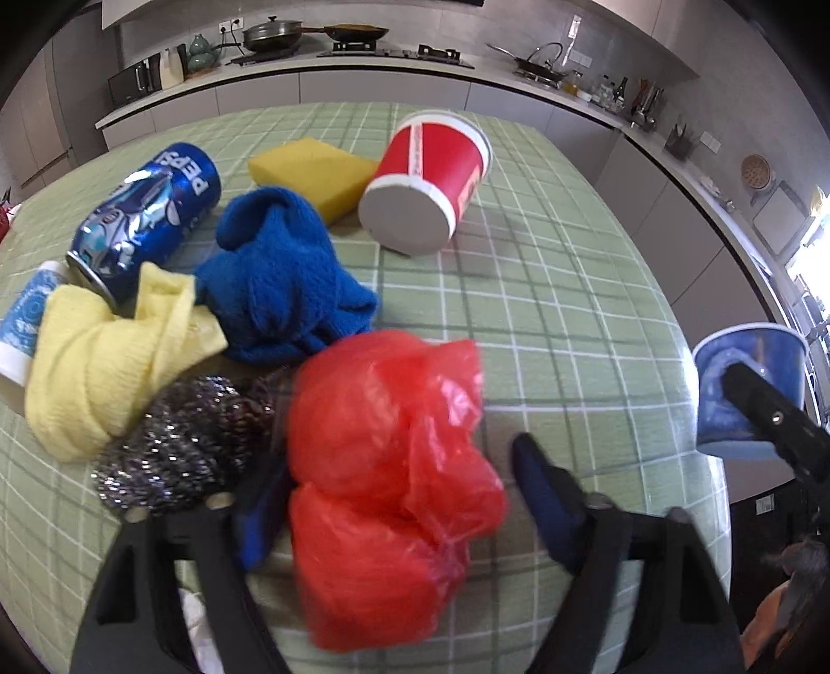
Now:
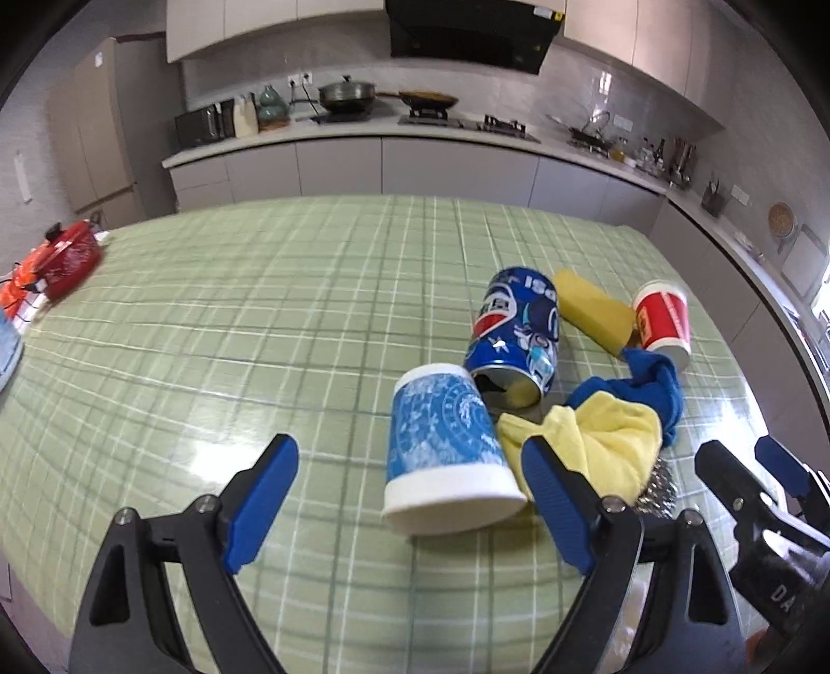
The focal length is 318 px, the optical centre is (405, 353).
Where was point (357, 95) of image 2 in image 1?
[280, 32]
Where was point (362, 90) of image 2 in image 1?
[287, 28]
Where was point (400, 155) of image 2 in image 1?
[318, 87]
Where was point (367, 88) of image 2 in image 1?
[291, 25]
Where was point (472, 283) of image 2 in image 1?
hidden
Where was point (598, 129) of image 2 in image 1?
[547, 60]
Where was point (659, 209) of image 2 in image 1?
[613, 143]
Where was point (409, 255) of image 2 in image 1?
hidden
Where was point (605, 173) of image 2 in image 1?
[548, 101]
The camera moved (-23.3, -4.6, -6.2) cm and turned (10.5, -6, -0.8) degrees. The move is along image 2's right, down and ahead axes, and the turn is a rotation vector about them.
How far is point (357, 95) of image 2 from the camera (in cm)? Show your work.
Same point in image 1: (280, 32)
Lens distortion: too large to triangulate
Depth: about 124.5 cm
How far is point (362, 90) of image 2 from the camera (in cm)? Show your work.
Same point in image 1: (287, 28)
Lens distortion: too large to triangulate
Depth: about 124.7 cm
